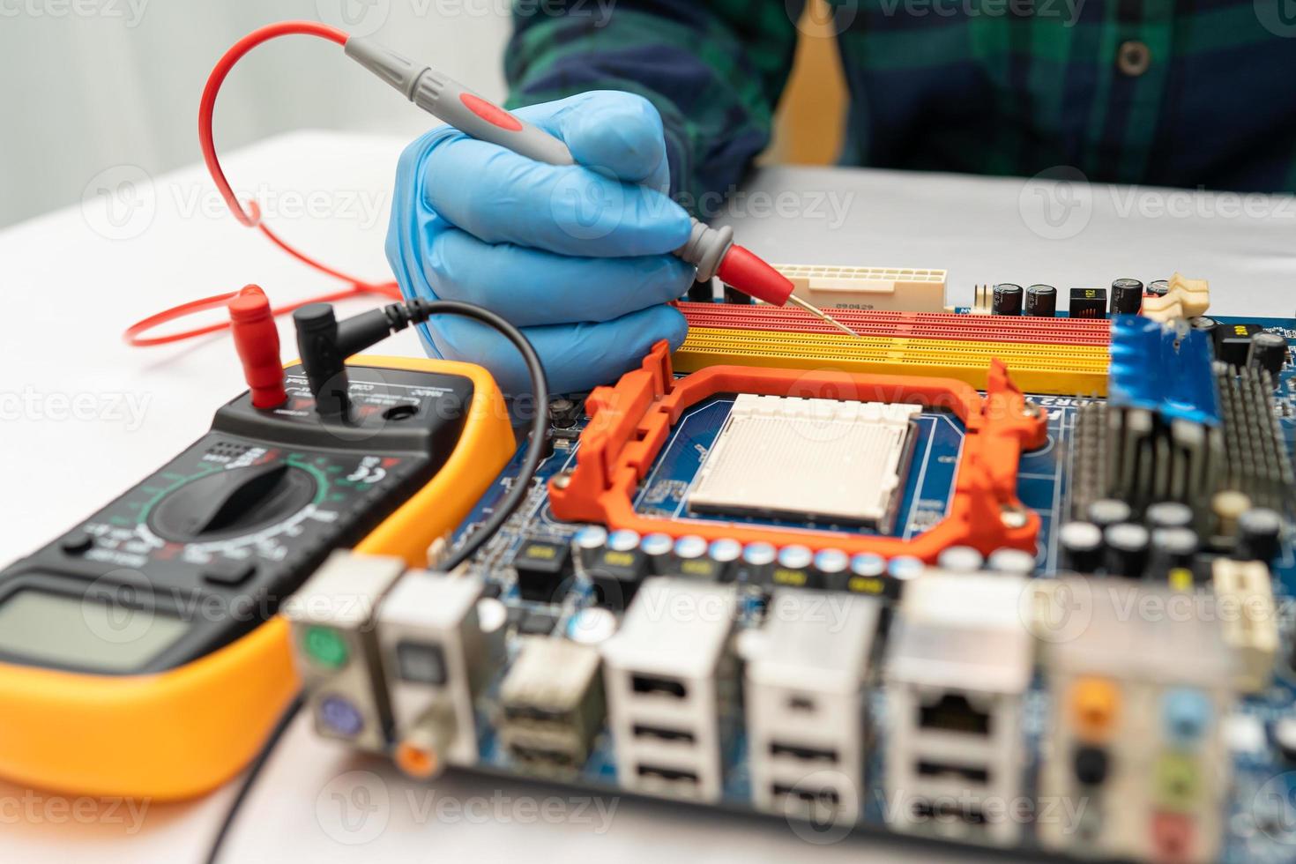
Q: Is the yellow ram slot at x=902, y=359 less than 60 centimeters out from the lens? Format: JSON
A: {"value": true}
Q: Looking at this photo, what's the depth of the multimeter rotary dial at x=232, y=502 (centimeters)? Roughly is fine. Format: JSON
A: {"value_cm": 33}
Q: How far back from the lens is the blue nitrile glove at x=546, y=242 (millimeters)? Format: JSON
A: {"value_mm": 392}
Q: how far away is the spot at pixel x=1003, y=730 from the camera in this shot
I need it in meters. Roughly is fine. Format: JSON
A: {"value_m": 0.26}
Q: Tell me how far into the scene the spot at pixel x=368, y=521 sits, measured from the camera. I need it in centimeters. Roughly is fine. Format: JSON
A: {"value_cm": 33}
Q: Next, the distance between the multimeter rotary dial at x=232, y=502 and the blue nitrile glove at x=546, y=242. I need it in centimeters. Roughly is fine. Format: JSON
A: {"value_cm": 11}
